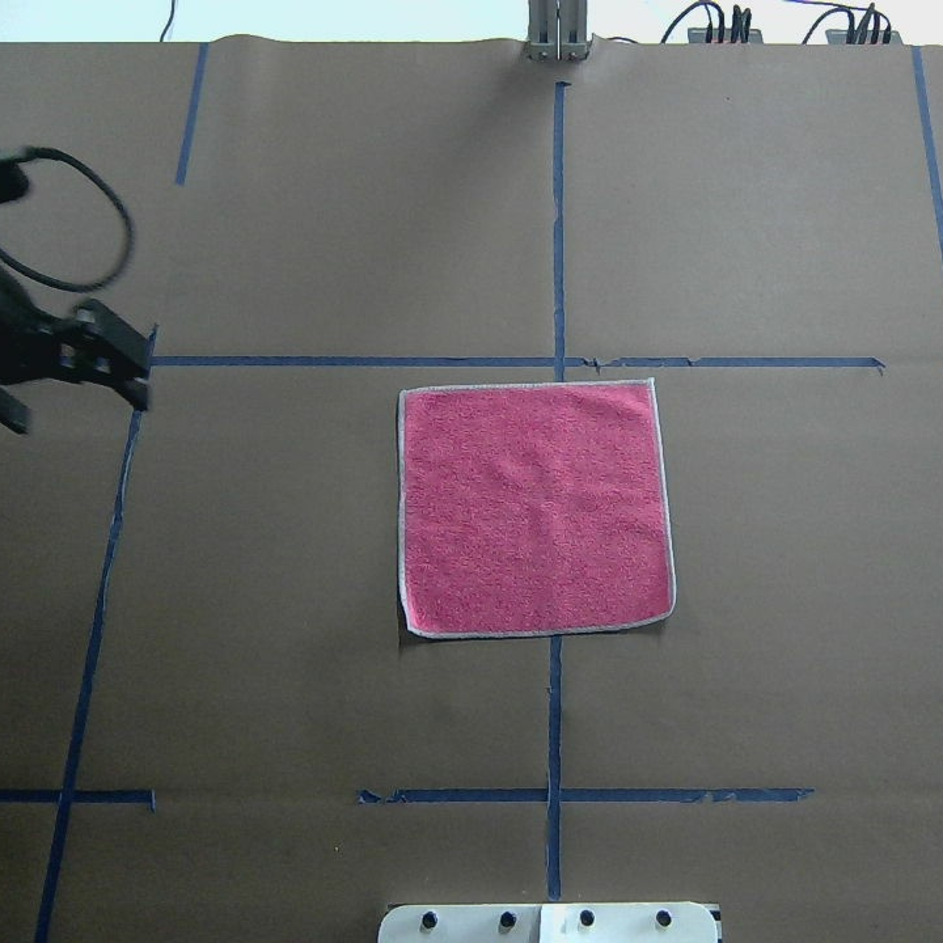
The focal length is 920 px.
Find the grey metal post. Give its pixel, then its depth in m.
(558, 30), 0.991 m
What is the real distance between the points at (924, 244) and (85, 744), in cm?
91.4
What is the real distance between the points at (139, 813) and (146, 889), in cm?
5.8
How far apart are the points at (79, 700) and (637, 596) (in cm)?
48.4
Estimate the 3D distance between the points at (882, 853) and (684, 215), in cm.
63.1
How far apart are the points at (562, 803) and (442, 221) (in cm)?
58.3
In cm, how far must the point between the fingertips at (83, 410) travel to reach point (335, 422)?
23.8
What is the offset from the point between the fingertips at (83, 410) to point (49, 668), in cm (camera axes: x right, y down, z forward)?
-9.1, 21.5, 11.4
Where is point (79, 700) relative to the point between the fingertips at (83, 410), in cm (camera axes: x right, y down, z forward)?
-5.8, 23.9, 10.2
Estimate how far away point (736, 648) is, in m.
0.796
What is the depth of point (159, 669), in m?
0.789
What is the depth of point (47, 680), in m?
0.787
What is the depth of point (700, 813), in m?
0.755
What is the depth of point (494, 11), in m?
1.200
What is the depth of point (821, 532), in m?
0.836
